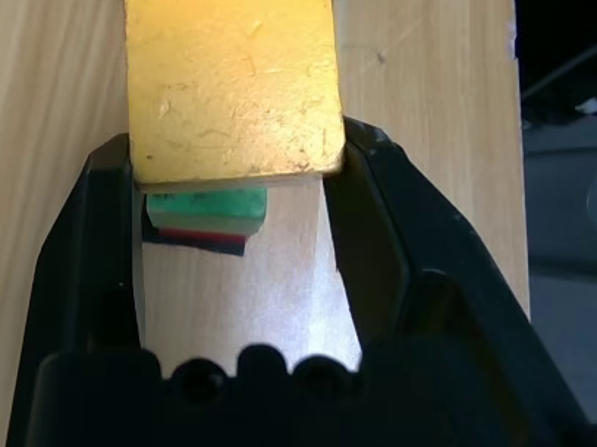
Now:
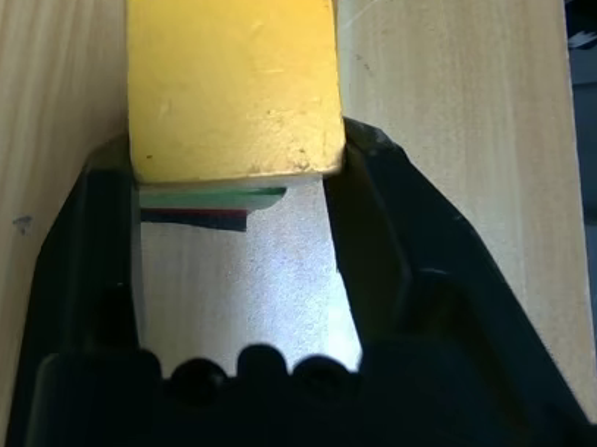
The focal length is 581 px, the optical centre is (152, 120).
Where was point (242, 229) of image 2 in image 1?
[241, 254]
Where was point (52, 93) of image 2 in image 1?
[90, 135]
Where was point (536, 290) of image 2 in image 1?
hidden
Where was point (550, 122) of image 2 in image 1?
[503, 178]
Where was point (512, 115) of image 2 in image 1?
[471, 171]
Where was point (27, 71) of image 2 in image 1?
[71, 116]
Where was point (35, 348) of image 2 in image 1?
on the gripper
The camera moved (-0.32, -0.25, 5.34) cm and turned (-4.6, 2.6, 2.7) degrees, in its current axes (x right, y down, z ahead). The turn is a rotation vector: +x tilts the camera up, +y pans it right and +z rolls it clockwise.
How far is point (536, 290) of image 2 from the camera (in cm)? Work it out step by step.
Same point in image 1: hidden, so can't triangulate
Depth by eye ≈ 20.9 cm
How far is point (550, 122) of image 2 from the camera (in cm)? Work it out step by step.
Same point in image 1: (503, 178)
Lens distortion: too large to triangulate
Depth by eye ≈ 22.7 cm
